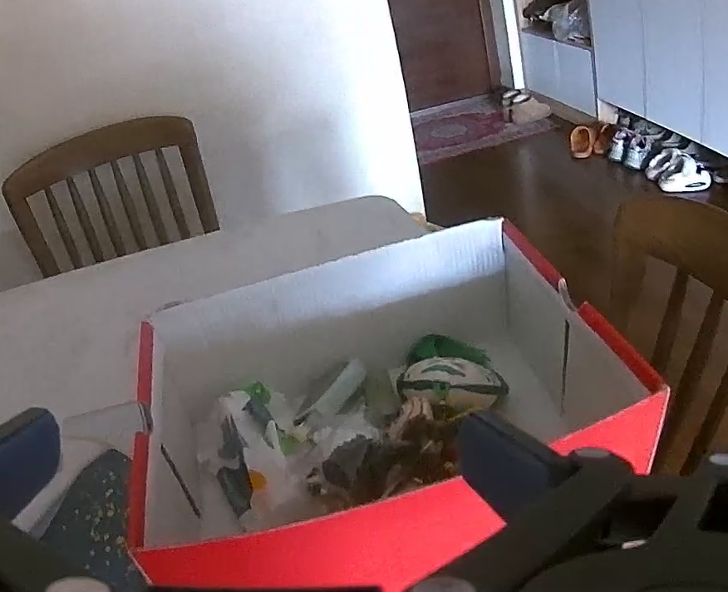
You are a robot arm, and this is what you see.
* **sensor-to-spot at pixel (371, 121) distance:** 146.7cm
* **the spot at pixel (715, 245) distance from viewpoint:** 54.6cm
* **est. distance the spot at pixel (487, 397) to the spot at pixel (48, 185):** 112.9cm
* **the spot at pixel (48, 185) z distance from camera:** 119.2cm
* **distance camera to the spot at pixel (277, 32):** 128.8cm
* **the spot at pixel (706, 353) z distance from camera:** 59.9cm
